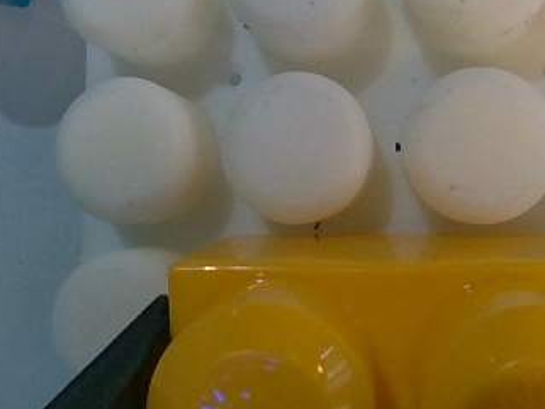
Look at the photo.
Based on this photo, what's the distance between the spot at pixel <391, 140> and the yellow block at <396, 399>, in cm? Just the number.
5
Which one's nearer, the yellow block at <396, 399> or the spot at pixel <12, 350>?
yellow block at <396, 399>
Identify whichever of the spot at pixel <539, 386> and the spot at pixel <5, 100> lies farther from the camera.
spot at pixel <5, 100>
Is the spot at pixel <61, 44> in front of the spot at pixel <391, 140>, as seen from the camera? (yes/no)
No.
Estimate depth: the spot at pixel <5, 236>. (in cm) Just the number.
16
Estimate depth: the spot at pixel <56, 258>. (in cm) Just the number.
16
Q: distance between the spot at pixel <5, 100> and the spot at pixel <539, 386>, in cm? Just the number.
13
